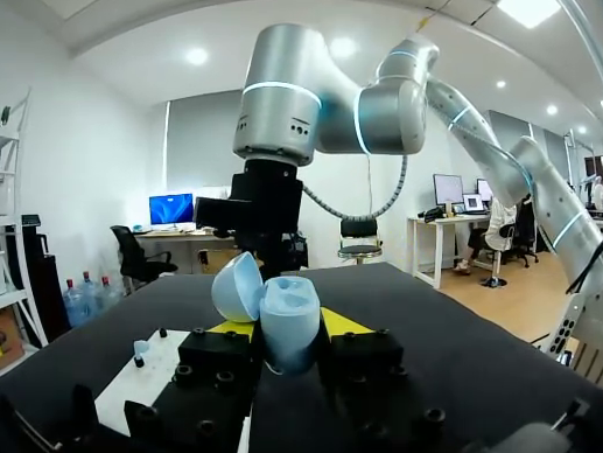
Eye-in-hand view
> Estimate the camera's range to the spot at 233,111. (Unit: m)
2.78
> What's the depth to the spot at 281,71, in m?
0.23
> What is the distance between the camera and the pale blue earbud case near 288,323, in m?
0.09
